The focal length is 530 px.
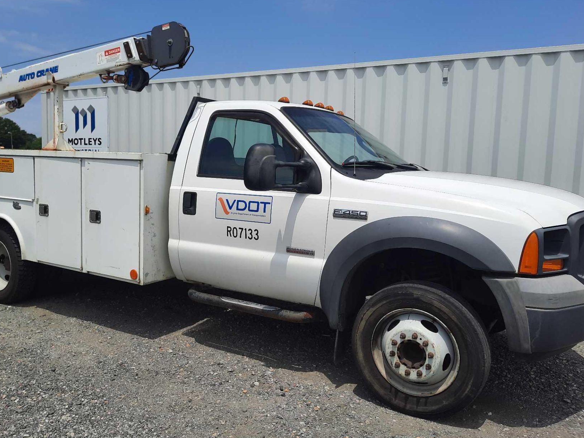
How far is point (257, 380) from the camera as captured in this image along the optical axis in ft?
13.2

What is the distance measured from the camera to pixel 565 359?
181 inches

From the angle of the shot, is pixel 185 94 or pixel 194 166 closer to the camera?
pixel 194 166

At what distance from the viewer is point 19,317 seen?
5.33 metres

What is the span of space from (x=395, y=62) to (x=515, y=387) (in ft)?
14.5

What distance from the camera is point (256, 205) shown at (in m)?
4.09

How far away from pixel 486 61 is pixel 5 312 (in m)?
6.22

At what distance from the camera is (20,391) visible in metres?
3.66

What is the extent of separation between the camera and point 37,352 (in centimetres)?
440

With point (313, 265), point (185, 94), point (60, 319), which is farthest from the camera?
point (185, 94)

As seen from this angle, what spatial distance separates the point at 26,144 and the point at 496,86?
8.04 m

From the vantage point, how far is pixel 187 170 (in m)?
4.51

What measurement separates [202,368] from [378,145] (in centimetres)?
244

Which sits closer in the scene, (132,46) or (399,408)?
(399,408)

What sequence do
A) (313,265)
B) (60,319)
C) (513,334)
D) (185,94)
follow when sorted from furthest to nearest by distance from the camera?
(185,94) → (60,319) → (313,265) → (513,334)

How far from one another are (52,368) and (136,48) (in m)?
3.25

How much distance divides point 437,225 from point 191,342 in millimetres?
2528

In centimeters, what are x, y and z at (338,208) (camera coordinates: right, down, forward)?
(33, -8, 377)

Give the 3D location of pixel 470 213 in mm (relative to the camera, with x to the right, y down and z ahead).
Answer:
(1115, -33, 3339)

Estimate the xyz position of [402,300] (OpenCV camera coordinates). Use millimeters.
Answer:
(723, 537, 3497)

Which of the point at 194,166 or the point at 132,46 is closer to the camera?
the point at 194,166

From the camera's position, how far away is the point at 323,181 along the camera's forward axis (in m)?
3.86

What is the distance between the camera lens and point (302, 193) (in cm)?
391
